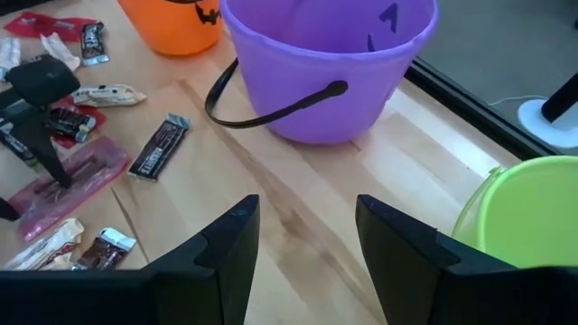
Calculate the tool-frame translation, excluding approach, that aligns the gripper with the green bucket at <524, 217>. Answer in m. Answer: In the end effector's frame, pointing the fingers straight at the green bucket at <524, 217> calls for a shift of 0.159 m right and 0.056 m down.
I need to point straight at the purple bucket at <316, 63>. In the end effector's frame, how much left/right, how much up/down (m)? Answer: Move the gripper 0.009 m right and 0.047 m up.
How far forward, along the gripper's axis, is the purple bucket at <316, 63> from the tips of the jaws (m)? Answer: 0.114 m more.
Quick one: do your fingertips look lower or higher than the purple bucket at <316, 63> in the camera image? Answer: In the camera image, the fingertips appear lower than the purple bucket at <316, 63>.
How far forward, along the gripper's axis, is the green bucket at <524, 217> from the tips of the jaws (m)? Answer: About 0.086 m.
